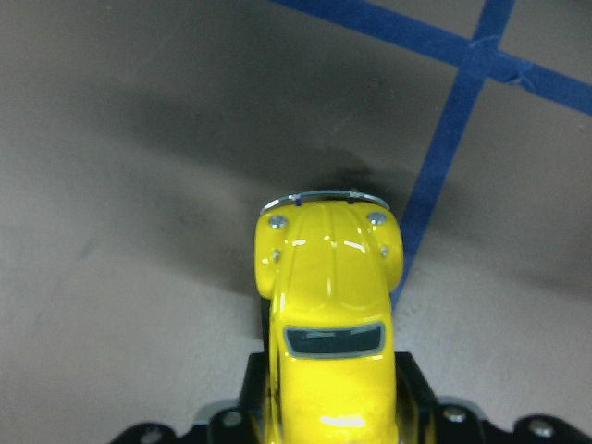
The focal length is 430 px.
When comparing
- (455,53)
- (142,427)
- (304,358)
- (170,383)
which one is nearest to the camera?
(142,427)

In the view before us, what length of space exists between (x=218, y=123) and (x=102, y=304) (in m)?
0.083

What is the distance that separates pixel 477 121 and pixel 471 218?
0.118 ft

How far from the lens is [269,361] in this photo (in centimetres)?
14.7

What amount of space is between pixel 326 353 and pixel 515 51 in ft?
0.401

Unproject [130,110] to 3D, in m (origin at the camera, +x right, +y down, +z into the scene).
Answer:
(-0.060, -0.038, 0.150)

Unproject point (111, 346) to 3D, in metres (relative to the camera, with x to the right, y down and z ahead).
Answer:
(-0.075, 0.050, 0.168)

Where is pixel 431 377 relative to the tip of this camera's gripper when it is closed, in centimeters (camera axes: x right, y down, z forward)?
(4.3, 0.5, 1.6)

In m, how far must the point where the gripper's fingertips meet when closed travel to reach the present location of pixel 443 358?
0.049

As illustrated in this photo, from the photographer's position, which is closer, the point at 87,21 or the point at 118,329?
the point at 87,21

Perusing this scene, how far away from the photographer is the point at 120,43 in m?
0.145

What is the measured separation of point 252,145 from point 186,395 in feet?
0.341

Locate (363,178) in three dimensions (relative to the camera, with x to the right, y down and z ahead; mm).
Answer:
(23, -15, 157)

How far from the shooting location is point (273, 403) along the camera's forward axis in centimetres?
13.7

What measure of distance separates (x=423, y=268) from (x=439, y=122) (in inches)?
2.18

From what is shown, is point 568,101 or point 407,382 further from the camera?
point 568,101

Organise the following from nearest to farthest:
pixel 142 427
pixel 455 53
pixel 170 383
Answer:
pixel 142 427 → pixel 455 53 → pixel 170 383

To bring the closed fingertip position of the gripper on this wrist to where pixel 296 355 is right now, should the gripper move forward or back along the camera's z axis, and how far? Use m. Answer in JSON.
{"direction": "back", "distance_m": 0.034}

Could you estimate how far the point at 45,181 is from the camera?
0.505 ft

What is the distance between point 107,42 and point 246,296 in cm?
10.3

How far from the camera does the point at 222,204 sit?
0.158m

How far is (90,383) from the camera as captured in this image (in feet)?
0.559

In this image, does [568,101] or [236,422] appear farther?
[568,101]

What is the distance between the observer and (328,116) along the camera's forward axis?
0.500 feet

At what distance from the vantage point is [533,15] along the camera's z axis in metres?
0.148

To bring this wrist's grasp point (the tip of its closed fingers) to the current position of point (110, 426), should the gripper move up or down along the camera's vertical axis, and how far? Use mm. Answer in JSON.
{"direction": "down", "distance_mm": 25}

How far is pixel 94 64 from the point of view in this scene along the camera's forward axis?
146mm
